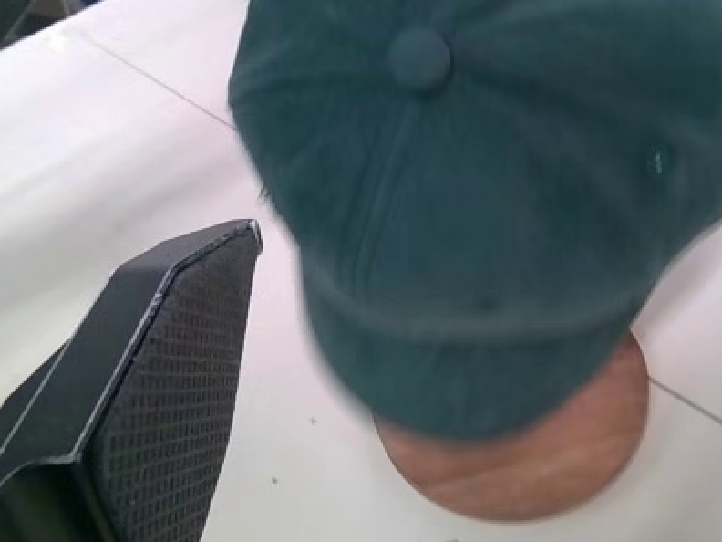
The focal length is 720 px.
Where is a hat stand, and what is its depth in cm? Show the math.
Pixel: (542, 471)
Opposite edges: (412, 485), (648, 405)
Span in the image = sqrt((648 - 412)^2 + (485 - 405)^2) = 249 px
Real span ≈ 12.3 cm
Depth = focal length * real span / span in the image = 720 * 12.3 / 249 = 35.6 cm
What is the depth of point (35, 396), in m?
0.063
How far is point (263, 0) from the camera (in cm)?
17.8
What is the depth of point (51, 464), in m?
0.056
